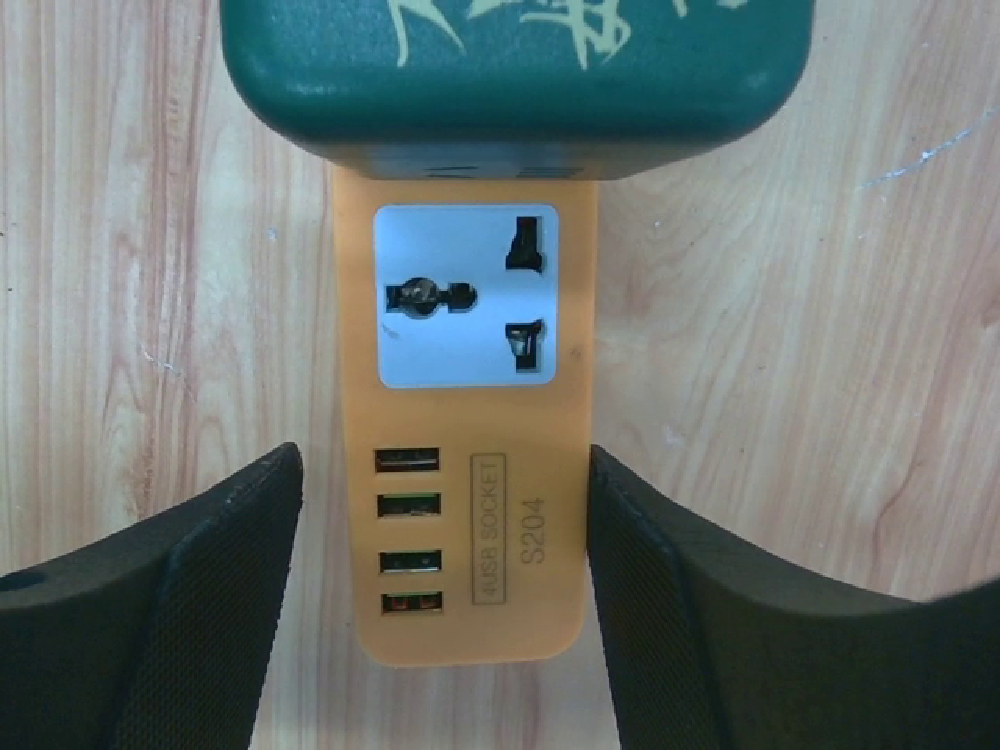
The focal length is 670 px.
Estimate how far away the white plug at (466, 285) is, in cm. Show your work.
Physical size ≈ 3.2 cm
Opposite edges: (466, 205), (466, 386)
Size in the image = 386 - 205 = 181 px
Distance from the camera = focal length × physical size / size in the image = 670 × 3.2 / 181 = 11.8 cm
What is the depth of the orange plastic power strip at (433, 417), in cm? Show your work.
Physical size ≈ 4.6 cm
Opposite edges: (344, 415), (589, 422)
Size in the image = √((589 - 344)² + (422 - 415)²) = 245 px
Distance from the camera = focal length × physical size / size in the image = 670 × 4.6 / 245 = 12.6 cm
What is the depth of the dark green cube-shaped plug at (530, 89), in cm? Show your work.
Physical size ≈ 5.2 cm
Opposite edges: (239, 89), (792, 89)
Size in the image = 792 - 239 = 553 px
Distance from the camera = focal length × physical size / size in the image = 670 × 5.2 / 553 = 6.3 cm
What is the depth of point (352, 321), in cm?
11.7
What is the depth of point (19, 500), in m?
0.161
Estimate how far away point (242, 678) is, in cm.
10.9
